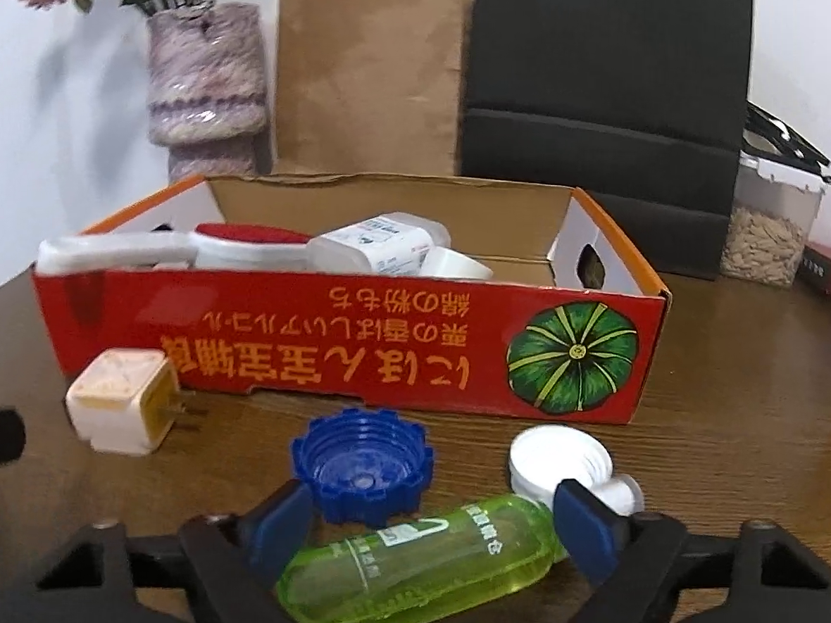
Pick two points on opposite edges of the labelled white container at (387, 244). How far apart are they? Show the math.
Physical size ≈ 9.8 cm
Edge pixels: (307, 243), (450, 243)
Apparent size = 450 - 307 = 143 px
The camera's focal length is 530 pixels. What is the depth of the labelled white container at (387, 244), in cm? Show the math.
Distance = focal length × physical size / apparent size = 530 × 9.8 / 143 = 36.3 cm
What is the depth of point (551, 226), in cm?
41.8
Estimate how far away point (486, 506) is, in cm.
14.4
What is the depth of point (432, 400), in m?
0.245
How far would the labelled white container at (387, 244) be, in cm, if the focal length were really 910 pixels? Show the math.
Distance = focal length × physical size / apparent size = 910 × 9.8 / 143 = 62.4 cm
